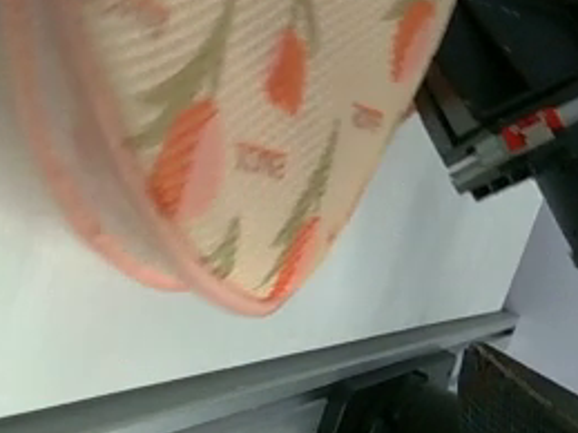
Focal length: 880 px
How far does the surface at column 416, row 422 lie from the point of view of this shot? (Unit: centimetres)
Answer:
About 51.7 cm.
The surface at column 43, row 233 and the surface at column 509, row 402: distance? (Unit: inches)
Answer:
About 5.8 in.
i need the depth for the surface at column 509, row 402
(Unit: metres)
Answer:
About 0.126 m.
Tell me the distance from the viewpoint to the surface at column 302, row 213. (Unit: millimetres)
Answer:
About 233 mm.
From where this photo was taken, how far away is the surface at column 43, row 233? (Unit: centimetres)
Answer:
About 23.4 cm.
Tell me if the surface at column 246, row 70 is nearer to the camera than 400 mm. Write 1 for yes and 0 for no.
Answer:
1
